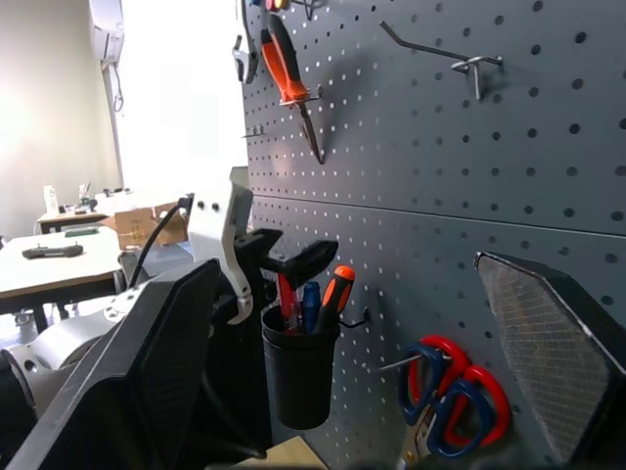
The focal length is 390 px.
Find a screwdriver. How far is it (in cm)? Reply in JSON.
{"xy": [339, 286], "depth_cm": 38.5}
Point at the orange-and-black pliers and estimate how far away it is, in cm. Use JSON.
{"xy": [279, 54], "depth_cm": 41.6}
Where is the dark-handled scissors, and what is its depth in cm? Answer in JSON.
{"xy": [433, 401], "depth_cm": 32.0}
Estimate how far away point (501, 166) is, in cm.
25.2
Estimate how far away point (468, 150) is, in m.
0.272
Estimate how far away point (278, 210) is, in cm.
56.5
